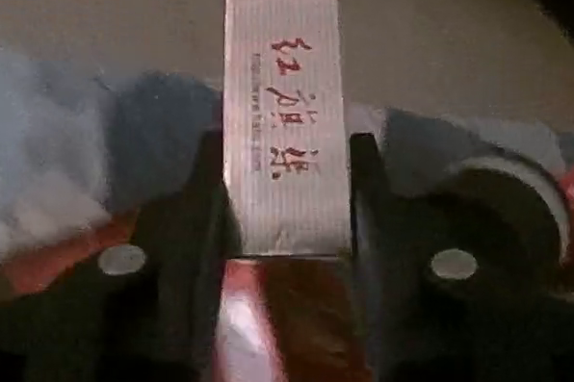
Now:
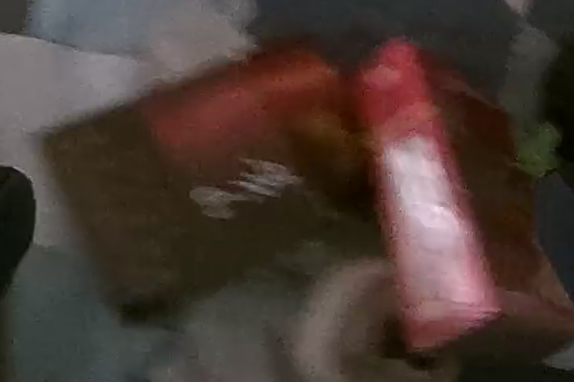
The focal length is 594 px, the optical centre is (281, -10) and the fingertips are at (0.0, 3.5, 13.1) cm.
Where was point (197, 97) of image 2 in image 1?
[53, 261]
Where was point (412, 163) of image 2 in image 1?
[238, 314]
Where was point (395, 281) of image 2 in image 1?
out of view
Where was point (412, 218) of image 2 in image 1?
[233, 362]
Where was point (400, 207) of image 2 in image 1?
[228, 351]
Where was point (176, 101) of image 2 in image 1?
[35, 263]
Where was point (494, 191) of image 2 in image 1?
[317, 339]
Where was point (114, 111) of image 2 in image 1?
out of view
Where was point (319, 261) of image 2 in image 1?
out of view
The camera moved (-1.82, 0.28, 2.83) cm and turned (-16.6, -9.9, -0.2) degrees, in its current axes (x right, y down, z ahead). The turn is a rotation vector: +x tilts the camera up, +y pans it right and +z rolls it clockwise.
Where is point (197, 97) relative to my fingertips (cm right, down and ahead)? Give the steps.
Same point in image 1: (53, 261)
Lens distortion: too large to triangulate
Depth by eye ≈ 16.2 cm
Right of the camera = (x − centre x) × depth ÷ focal length = (197 − 281) × 16.2 ÷ 594 = -2.3 cm
Down from the camera = (y − centre y) × depth ÷ focal length = (97 − (-10)) × 16.2 ÷ 594 = 2.9 cm
From the fingertips = (right, down, depth) − fingertips = (-2.3, 2.9, 16.2) − (0.0, 3.5, 13.1) = (-2.3, -0.6, 3.1) cm
Would closing now pinch that exact spot? no
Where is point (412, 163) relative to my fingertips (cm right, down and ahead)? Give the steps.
Same point in image 1: (238, 314)
Lens distortion: too large to triangulate
Depth by eye ≈ 14.6 cm
Right of the camera ≈ 3.4 cm
Down from the camera ≈ 4.5 cm
From the fingertips = (right, down, depth) − fingertips = (3.4, 4.5, 14.6) − (0.0, 3.5, 13.1) = (3.4, 1.0, 1.5) cm
Would closing now pinch that exact spot? maybe
